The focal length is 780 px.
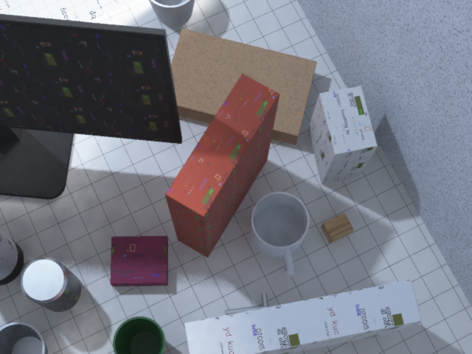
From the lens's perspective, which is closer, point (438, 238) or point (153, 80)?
point (153, 80)

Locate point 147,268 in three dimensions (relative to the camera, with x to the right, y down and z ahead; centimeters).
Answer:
(-13.7, 14.1, 120.6)

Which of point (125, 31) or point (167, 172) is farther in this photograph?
point (167, 172)

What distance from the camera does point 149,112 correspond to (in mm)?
1057

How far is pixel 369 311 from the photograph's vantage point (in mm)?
1019

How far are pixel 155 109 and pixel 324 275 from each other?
39.8cm

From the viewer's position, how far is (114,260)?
3.966ft

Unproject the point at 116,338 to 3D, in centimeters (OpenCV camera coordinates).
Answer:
(-17.1, 23.1, 111.8)

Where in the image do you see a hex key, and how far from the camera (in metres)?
(247, 308), 1.214 metres

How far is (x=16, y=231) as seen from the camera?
4.096 ft

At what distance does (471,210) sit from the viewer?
106.3 cm

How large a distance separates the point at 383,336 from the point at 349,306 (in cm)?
22.4

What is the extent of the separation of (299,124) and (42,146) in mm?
419

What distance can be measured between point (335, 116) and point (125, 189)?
36.6 cm

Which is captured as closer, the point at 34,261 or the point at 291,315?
the point at 291,315

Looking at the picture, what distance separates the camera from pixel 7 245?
1.144m

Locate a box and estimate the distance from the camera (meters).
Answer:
(341, 134), 1.129 meters

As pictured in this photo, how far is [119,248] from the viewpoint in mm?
1214

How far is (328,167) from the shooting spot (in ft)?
3.899
